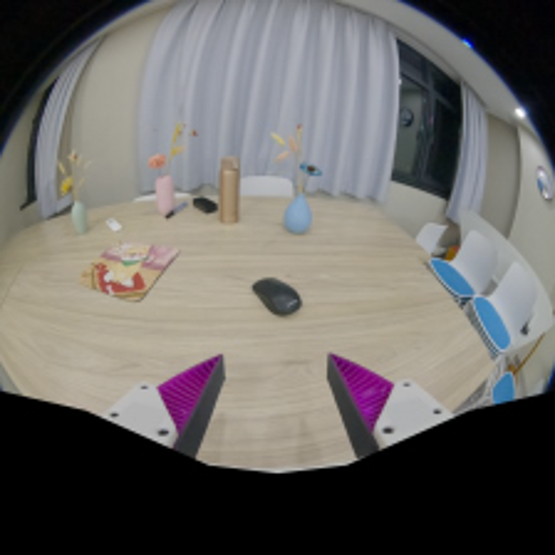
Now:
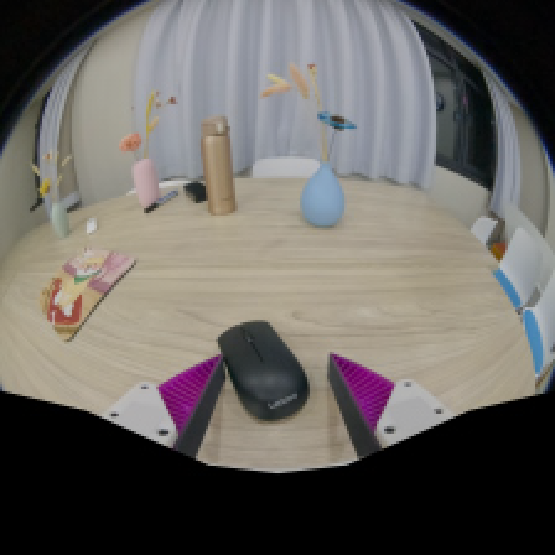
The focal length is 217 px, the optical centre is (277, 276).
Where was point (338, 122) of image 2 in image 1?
[311, 171]
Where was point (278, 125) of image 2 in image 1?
[260, 148]
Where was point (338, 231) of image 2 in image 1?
[307, 236]
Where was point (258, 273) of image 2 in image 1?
[264, 258]
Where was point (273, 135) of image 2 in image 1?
[255, 157]
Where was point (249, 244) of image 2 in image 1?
[254, 242]
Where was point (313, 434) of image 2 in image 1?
[305, 323]
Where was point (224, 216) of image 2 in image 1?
[231, 225]
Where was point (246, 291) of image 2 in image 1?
[260, 266]
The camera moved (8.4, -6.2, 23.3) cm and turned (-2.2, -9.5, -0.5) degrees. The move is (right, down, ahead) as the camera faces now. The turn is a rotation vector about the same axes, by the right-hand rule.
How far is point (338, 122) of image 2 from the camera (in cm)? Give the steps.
In image 1: (311, 171)
Lens distortion: too large to triangulate
Depth ≈ 28.0 cm
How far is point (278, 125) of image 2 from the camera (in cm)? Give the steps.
In image 1: (260, 148)
Lens distortion: too large to triangulate
Depth ≈ 89.9 cm
